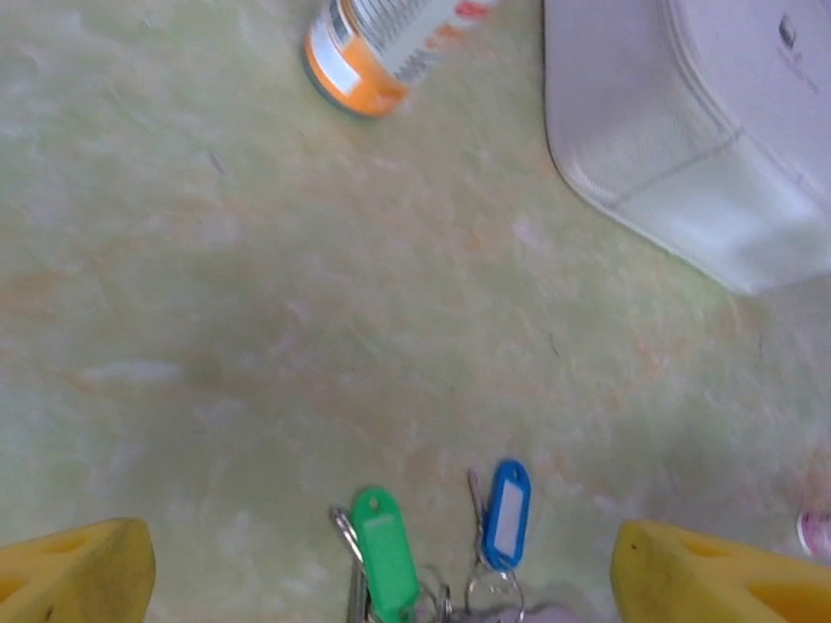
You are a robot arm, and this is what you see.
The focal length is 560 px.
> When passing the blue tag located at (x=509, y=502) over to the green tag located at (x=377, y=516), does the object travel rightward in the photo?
no
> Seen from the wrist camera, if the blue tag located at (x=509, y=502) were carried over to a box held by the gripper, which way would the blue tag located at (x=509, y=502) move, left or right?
left
